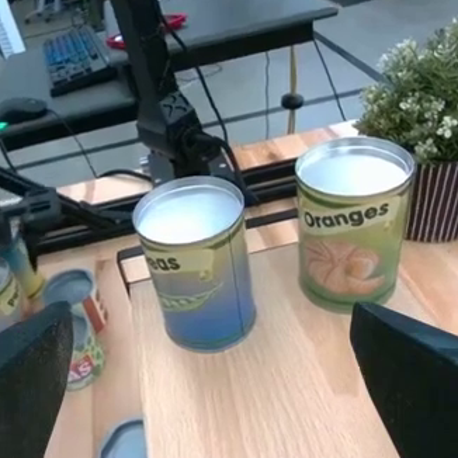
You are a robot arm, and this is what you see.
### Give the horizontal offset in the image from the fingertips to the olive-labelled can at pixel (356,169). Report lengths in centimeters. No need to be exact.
Roughly 10 centimeters to the right.

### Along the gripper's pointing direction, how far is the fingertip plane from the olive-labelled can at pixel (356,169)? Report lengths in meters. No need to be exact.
Around 0.18 meters forward.

